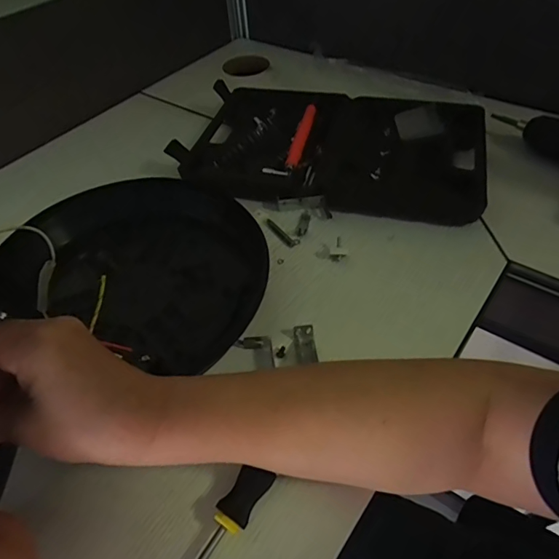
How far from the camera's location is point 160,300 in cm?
41.5

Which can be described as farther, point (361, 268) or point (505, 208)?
point (505, 208)

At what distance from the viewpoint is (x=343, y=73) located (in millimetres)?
689

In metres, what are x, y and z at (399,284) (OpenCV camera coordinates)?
(0.112, 0.005, 0.419)

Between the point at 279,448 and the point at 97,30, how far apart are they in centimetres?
68.9

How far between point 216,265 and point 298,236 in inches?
3.64

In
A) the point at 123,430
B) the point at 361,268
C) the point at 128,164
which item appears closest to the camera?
the point at 123,430

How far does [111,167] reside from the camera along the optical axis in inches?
22.76

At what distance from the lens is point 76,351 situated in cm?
22.6

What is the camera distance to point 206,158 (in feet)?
1.779

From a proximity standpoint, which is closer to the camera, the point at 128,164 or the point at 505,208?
the point at 505,208

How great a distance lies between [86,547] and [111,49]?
0.681 m

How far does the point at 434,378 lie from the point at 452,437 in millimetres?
35

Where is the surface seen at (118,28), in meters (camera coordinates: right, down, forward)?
(-0.249, -0.388, 0.690)

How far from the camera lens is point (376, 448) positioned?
26.2cm

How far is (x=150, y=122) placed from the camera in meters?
0.632

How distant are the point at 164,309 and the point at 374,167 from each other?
29.5 cm

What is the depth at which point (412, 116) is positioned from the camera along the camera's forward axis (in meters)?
0.553

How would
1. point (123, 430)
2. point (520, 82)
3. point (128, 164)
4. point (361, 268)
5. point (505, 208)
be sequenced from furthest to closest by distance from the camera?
1. point (520, 82)
2. point (128, 164)
3. point (505, 208)
4. point (361, 268)
5. point (123, 430)

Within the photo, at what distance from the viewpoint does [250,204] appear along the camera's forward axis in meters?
0.507

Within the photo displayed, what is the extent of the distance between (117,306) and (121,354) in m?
0.072

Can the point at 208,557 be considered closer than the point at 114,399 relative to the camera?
No

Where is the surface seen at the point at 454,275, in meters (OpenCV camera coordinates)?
(0.167, -0.004, 0.425)
